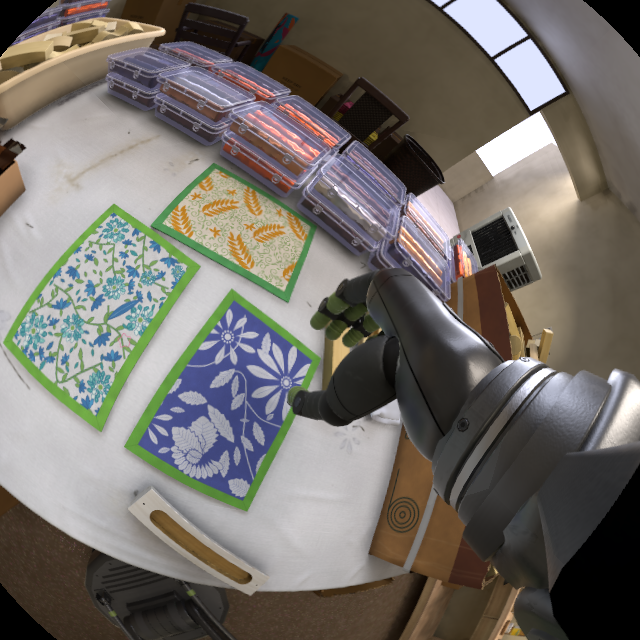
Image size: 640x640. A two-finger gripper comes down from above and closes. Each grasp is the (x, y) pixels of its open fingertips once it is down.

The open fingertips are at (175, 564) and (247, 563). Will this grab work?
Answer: No

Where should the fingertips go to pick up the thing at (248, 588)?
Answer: [[184, 560], [218, 531]]

